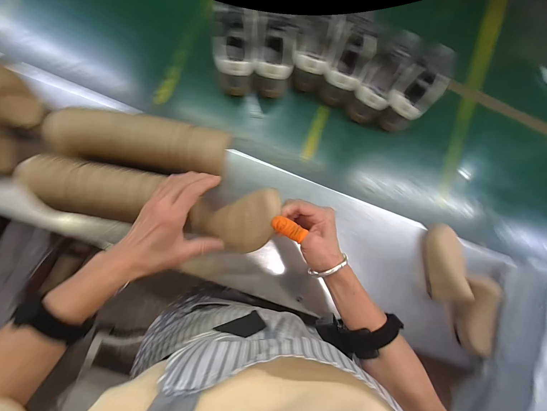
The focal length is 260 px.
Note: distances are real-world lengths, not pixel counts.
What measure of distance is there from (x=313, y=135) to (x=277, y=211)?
34.0 centimetres

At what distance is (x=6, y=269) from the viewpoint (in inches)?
36.17

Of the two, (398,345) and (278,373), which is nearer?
(278,373)

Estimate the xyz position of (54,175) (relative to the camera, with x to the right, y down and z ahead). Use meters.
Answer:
(-0.295, -0.041, 0.348)

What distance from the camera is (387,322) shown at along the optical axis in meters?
0.33

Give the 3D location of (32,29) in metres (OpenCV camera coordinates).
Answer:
(-0.522, -0.379, 0.557)

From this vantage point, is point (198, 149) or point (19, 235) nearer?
point (198, 149)

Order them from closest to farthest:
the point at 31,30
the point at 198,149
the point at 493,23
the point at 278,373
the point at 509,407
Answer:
the point at 278,373 < the point at 198,149 < the point at 509,407 < the point at 31,30 < the point at 493,23

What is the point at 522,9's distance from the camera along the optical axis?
0.84 m

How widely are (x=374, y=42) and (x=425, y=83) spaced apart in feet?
0.49

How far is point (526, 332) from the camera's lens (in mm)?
511

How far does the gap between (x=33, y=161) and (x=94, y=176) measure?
0.08m

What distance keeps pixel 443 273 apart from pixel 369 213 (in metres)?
0.20

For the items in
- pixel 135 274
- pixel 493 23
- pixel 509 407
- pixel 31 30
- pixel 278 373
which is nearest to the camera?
pixel 278 373

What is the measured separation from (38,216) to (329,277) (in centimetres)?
51.0

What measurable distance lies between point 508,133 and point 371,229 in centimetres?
52.3

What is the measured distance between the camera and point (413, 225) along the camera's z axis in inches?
23.23

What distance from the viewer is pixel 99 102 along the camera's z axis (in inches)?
20.14

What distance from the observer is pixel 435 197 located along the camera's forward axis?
2.058 feet

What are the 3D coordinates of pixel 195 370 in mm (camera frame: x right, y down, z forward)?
(-58, 123, 193)

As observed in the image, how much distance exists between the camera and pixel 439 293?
1.834 ft

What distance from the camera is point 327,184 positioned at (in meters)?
0.61
